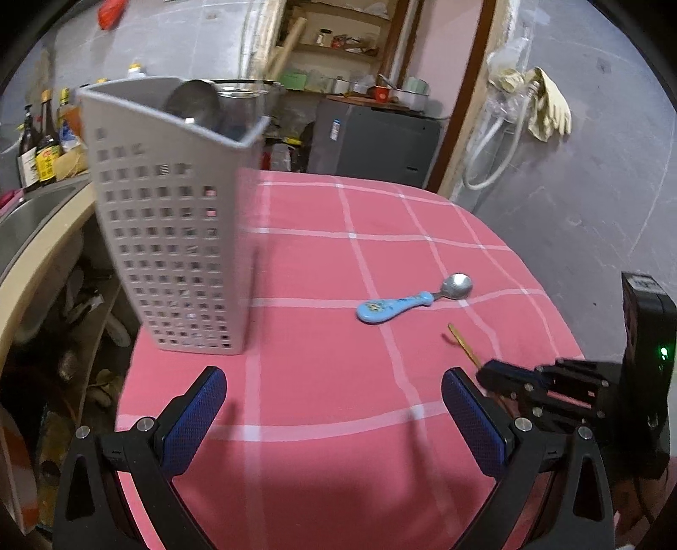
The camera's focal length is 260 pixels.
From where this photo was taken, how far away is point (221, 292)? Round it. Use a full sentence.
Looking through the camera, point (221, 292) is about 13 centimeters away.
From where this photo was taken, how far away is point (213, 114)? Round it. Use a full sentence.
Looking through the camera, point (213, 114) is about 12 centimeters away.
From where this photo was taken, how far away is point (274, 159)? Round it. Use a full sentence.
Looking through the camera, point (274, 159) is about 143 centimeters away.
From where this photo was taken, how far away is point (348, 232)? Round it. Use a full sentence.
Looking through the camera, point (348, 232) is about 30 centimeters away.
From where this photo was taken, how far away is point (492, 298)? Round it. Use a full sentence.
Looking through the camera, point (492, 298) is about 26 centimeters away.
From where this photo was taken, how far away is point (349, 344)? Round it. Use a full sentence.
Looking through the camera, point (349, 344) is about 19 centimeters away.
